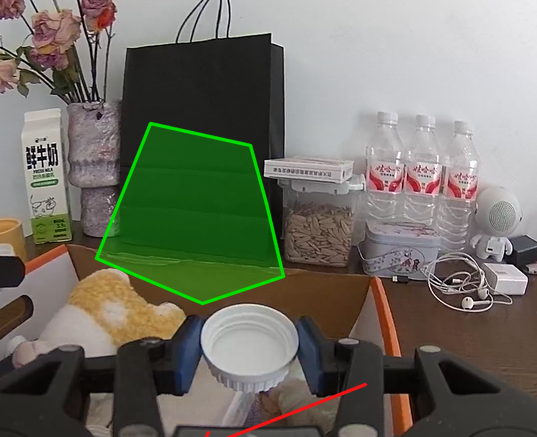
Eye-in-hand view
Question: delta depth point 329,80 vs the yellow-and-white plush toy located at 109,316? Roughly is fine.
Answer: Around 350 millimeters deeper.

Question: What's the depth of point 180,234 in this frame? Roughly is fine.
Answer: About 575 millimeters.

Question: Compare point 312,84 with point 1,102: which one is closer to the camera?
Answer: Point 312,84 is nearer.

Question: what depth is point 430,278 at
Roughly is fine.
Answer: 479 millimeters.

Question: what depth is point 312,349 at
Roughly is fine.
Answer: I'd estimate 108 millimeters.

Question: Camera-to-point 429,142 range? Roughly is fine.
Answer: 542 millimeters.

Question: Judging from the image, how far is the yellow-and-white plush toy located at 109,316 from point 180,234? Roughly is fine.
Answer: 347 millimeters

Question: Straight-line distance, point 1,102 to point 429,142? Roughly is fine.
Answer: I get 959 millimeters.

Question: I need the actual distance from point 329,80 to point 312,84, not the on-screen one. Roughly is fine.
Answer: Close to 29 millimeters.

